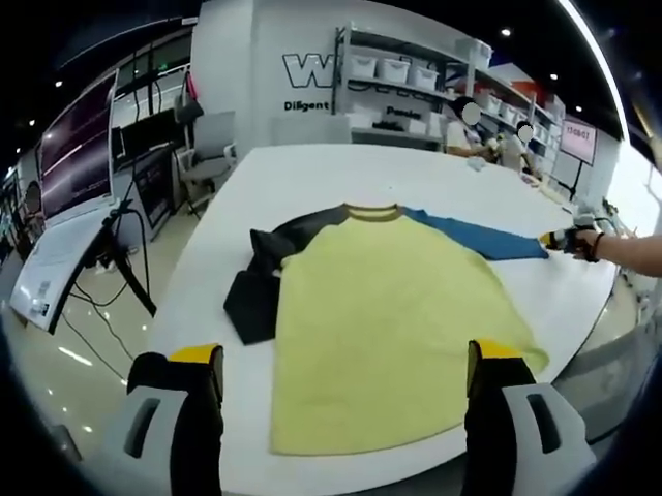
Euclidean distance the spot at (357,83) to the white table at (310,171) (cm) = 230.0
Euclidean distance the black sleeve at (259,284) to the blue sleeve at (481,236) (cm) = 45.5
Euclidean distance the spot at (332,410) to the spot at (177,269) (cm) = 32.2
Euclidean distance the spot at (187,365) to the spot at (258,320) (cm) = 17.1
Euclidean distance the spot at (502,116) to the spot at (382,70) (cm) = 203.4
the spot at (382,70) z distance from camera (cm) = 163.6
